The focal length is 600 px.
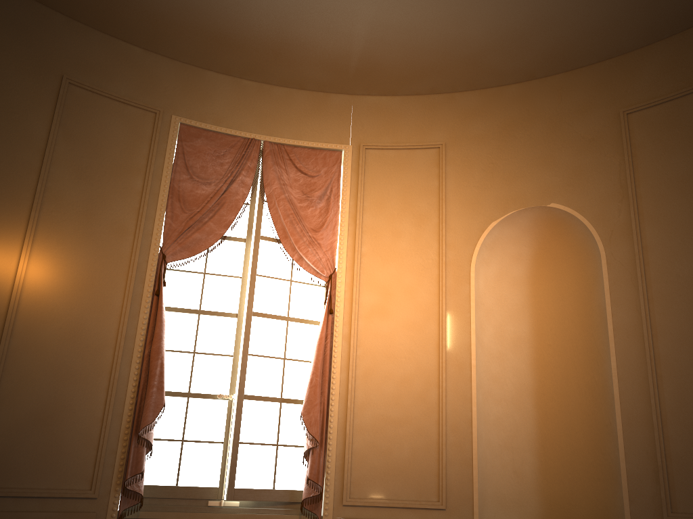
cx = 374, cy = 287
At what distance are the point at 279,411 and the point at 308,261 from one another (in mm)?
1140

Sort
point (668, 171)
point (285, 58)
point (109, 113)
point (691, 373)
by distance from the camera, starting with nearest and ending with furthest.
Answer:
point (691, 373) < point (668, 171) < point (109, 113) < point (285, 58)

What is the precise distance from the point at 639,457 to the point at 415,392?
1.50 metres

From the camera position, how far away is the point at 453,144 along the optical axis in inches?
192

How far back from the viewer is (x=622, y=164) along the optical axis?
14.1 ft

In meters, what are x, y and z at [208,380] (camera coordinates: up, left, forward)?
(-0.69, 1.21, 4.39)

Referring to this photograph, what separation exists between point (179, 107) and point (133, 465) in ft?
8.81

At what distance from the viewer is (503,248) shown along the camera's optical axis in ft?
15.6

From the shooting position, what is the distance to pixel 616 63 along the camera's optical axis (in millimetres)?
4536

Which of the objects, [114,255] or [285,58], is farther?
[285,58]

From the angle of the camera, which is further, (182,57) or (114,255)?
(182,57)

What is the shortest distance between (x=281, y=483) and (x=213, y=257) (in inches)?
70.2

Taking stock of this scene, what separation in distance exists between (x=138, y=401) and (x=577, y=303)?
3.21 m

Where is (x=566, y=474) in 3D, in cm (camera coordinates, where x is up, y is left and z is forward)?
(-134, -137, 428)

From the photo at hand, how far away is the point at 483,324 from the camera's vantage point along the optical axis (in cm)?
453

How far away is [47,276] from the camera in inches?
153

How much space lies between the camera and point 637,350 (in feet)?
12.7

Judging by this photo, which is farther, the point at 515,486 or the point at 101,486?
the point at 515,486

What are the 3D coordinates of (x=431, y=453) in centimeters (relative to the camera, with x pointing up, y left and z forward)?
(-116, -40, 416)

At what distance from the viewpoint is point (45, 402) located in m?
3.71

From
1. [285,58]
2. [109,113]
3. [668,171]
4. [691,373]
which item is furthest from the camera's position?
[285,58]

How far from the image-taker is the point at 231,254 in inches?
186

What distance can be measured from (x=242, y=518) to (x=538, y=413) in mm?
2253
